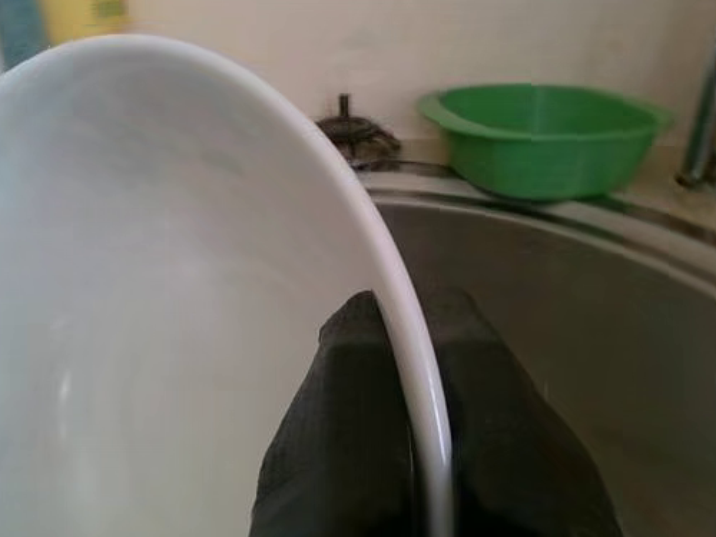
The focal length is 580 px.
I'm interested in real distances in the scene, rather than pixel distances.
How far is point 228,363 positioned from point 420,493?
0.236 ft

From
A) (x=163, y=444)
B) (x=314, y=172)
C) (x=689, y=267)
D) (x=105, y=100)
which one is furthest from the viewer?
(x=689, y=267)

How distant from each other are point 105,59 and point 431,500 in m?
0.086

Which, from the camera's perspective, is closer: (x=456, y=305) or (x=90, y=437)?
(x=456, y=305)

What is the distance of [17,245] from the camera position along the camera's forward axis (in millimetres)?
130

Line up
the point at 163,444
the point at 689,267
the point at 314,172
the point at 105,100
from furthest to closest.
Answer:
the point at 689,267, the point at 163,444, the point at 105,100, the point at 314,172

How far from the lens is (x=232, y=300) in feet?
0.407

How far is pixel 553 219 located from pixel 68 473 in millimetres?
273

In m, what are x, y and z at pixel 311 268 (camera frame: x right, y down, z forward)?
(-0.009, 0.000, 0.108)

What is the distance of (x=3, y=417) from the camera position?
0.437ft

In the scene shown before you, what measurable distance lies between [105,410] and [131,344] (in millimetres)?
17

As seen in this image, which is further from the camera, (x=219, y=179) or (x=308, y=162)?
(x=219, y=179)

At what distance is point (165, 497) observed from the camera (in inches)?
5.12

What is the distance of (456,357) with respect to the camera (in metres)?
0.067

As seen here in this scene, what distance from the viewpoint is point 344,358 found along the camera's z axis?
2.63 inches

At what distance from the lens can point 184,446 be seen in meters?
0.130

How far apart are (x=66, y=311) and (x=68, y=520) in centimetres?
4.8

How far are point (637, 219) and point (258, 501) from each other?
0.319 meters

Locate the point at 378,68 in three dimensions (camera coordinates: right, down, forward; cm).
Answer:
(1.4, -13.9, 40.0)

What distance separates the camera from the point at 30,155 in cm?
11.9

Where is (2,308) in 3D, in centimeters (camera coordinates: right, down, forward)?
(-8.3, 0.9, 13.3)

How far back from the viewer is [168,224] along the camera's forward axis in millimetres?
127

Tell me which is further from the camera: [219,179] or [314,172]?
[219,179]
